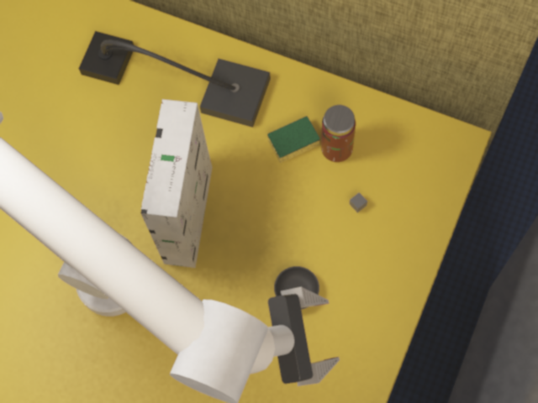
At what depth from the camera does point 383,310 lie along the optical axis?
5.641 ft

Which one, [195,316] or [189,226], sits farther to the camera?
[189,226]

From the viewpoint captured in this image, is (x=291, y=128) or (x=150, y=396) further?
(x=291, y=128)

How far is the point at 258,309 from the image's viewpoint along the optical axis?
5.670ft

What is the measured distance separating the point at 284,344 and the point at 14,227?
0.743 m

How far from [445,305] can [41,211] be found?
167.1 cm

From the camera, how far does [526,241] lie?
2132mm

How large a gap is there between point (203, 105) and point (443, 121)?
468 mm

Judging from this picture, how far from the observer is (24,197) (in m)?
1.196

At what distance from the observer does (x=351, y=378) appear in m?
1.677

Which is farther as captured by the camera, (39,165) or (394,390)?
(394,390)

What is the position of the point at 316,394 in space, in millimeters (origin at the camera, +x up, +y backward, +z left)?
(-339, -1669, -84)

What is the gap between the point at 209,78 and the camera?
1782 millimetres

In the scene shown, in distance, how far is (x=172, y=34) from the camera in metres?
1.945

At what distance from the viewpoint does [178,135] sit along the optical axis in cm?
155.9

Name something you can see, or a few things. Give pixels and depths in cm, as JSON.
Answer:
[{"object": "sponge", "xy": [293, 138], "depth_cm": 181.7}, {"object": "box", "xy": [177, 184], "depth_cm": 152.8}]

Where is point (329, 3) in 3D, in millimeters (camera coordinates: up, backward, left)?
(391, -1875, -119)

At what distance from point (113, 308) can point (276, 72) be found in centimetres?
57.5
